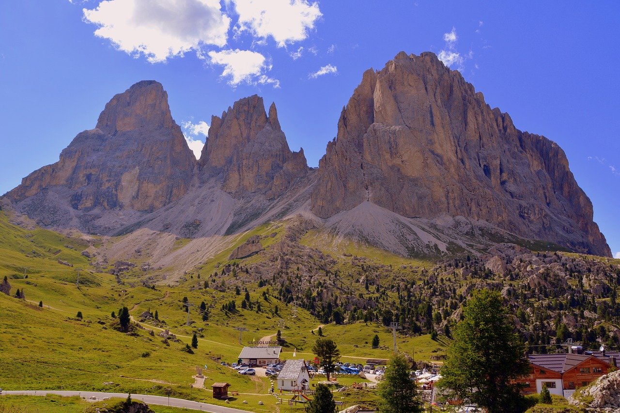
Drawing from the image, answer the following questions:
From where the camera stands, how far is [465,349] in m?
44.4

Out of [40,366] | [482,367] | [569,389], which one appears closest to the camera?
[482,367]

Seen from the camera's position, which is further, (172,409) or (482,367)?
(172,409)

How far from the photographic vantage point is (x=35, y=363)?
69062 mm

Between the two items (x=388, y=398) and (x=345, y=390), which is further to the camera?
(x=345, y=390)

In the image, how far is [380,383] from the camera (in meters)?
57.2

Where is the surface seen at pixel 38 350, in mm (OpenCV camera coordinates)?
(-41593, 22074, 75812)

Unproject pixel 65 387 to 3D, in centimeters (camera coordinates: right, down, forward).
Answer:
(-3056, 2260, 6200)

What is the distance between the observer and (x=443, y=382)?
4472 cm

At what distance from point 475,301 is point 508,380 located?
7.21 metres

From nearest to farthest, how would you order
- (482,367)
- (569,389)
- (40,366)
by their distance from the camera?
(482,367) < (569,389) < (40,366)

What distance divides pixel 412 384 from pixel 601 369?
20278 mm

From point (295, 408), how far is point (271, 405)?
14.5 feet

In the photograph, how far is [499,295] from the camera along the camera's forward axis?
155ft

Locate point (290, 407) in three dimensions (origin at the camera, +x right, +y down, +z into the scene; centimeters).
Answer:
(-262, 2693, 6625)

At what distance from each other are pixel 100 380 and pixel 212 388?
15.2m

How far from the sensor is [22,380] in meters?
62.2

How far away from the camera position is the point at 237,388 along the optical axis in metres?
79.8

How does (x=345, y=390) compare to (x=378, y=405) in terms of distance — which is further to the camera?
(x=345, y=390)

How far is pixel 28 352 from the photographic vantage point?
73812 mm

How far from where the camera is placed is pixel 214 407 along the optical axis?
6125 cm

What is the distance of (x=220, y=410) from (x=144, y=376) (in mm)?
18728

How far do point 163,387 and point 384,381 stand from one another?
30570 millimetres
